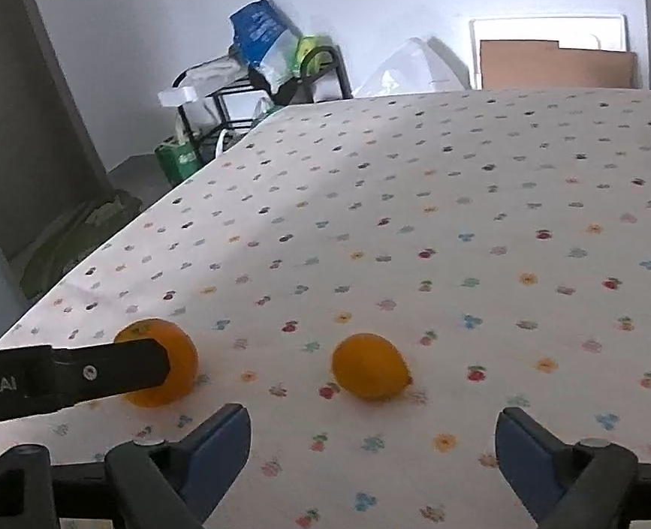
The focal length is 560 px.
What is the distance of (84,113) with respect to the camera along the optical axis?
2470 mm

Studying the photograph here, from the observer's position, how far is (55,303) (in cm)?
33.9

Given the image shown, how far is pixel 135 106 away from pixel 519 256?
253.5cm

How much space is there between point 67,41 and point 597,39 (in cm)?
226.6

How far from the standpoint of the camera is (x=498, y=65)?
1.500m

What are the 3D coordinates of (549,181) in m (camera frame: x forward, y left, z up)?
(0.290, -0.122, 0.046)

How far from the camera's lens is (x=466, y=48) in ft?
5.209

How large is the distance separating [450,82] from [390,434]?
1479mm

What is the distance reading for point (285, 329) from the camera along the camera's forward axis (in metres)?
0.252

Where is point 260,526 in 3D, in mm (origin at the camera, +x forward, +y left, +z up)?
(171, 23, -86)

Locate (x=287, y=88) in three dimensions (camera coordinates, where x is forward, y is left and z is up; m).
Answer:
(1.777, 0.131, 0.575)

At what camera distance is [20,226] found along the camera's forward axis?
2.371 m

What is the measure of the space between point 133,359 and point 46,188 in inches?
103.07

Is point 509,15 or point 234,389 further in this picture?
point 509,15

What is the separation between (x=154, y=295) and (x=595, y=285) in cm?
23.1

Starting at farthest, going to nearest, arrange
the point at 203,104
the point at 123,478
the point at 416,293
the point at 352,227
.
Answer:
the point at 203,104
the point at 352,227
the point at 416,293
the point at 123,478

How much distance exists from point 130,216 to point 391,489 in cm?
232.2

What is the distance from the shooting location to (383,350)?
0.199 meters

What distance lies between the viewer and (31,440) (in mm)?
236

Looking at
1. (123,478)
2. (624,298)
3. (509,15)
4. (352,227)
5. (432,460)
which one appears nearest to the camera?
(123,478)

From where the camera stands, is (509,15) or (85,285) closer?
(85,285)

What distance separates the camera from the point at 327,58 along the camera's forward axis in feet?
5.853

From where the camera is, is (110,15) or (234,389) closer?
(234,389)
